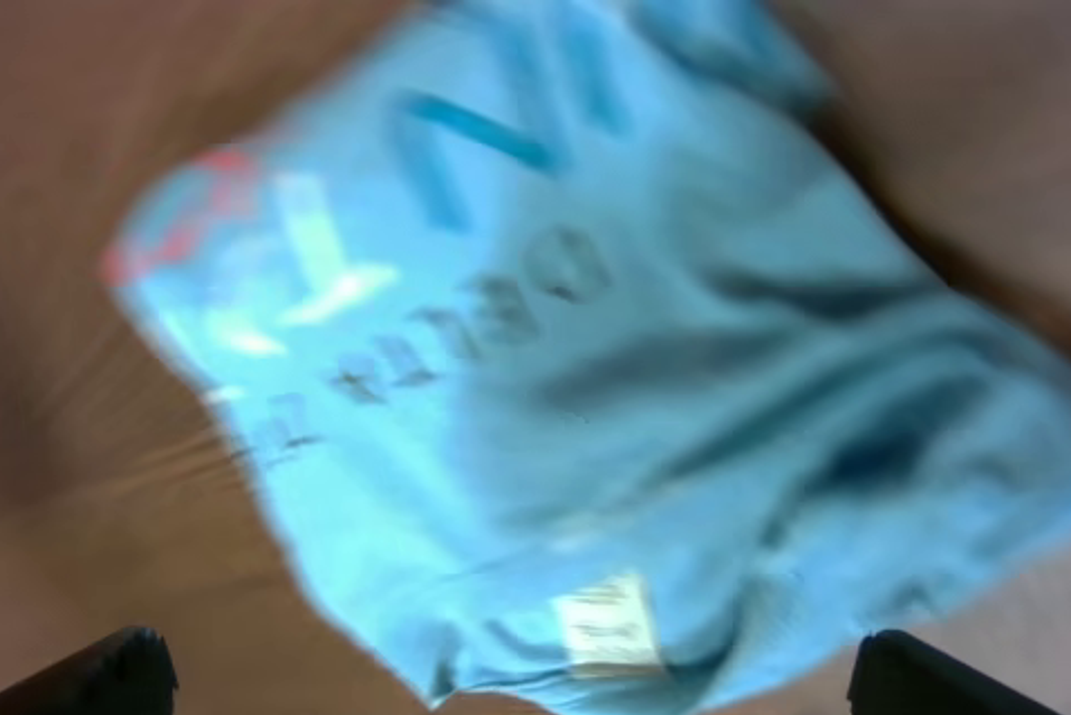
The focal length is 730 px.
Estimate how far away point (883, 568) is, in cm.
17.8
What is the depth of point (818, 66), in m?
0.161
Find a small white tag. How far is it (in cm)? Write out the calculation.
Pixel: (610, 637)
Endpoints: (564, 641), (650, 621)
Apparent size = √((650 − 564)² + (641 − 621)²) = 88 px
Actual size ≈ 2.6 cm
Distance = focal length × actual size ÷ apparent size = 730 × 2.6 ÷ 88 = 21.6 cm
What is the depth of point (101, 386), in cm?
33.3
